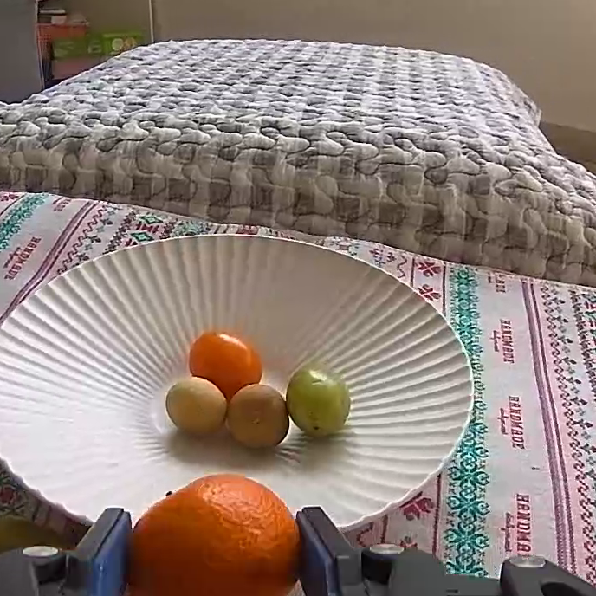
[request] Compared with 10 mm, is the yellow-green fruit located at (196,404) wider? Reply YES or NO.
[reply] YES
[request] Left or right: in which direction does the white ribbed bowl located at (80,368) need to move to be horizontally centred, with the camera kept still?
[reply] right
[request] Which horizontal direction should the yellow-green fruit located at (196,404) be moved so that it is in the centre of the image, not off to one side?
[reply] right
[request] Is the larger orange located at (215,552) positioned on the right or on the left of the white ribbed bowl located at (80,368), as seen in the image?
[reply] right
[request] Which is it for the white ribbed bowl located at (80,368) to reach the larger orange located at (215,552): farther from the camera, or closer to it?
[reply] closer
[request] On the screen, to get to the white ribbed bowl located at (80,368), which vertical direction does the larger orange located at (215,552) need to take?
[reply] up
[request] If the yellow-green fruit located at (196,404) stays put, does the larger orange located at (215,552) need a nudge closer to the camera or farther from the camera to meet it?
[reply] farther
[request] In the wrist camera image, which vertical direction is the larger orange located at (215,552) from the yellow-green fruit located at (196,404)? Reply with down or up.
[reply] down
